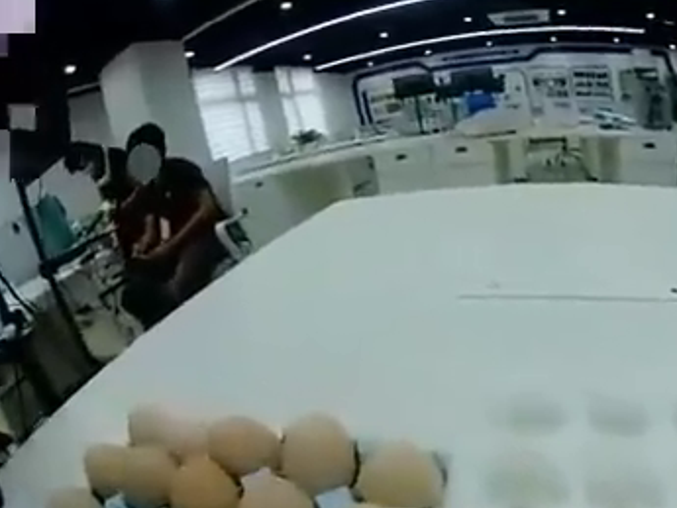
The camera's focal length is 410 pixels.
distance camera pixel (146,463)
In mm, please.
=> 207 millimetres
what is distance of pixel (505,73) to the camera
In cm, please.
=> 586.5 centimetres
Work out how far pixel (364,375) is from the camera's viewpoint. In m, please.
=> 0.334 metres
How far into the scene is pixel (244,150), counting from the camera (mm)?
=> 6083 millimetres
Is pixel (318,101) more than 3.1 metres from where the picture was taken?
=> Yes
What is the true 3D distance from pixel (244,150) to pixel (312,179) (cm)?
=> 301.0 centimetres
